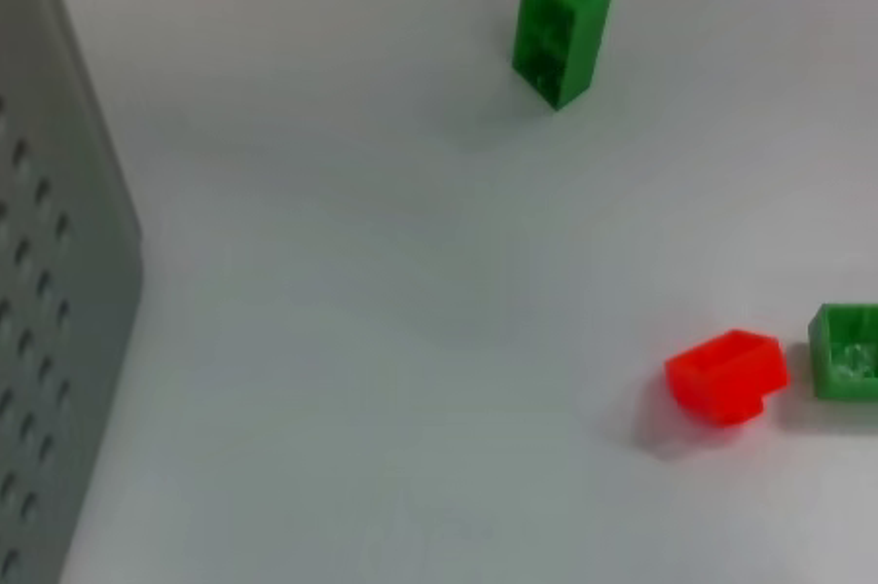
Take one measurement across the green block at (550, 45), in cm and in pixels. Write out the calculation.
True size ≈ 1.7 cm
Edge pixels: (516, 39), (597, 53)
Size in the image = √((597 − 516)² + (53 − 39)²) = 82 px
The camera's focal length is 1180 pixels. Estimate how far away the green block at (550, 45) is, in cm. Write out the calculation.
Distance = focal length × true size / size in the image = 1180 × 1.7 / 82 = 24.5 cm
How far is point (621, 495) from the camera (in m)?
0.23
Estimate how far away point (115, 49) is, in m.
0.27
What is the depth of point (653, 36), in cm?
25.5
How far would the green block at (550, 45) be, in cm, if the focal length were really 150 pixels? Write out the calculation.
Distance = focal length × true size / size in the image = 150 × 1.7 / 82 = 3.1 cm
